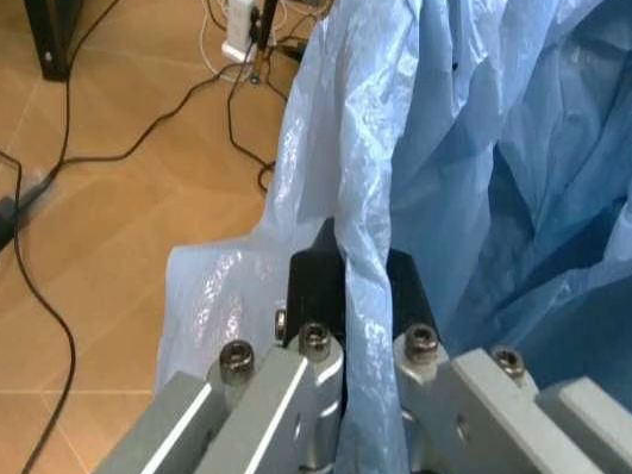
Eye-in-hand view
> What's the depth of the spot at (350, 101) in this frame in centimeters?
10.6 centimeters
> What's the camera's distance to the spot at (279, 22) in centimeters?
144.2 centimeters
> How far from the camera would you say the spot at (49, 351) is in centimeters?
71.5 centimeters
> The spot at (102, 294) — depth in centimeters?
79.0 centimeters
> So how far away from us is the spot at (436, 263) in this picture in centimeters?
18.1 centimeters
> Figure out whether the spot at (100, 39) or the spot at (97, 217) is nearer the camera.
The spot at (97, 217)
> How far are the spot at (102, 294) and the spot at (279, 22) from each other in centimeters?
99.6 centimeters
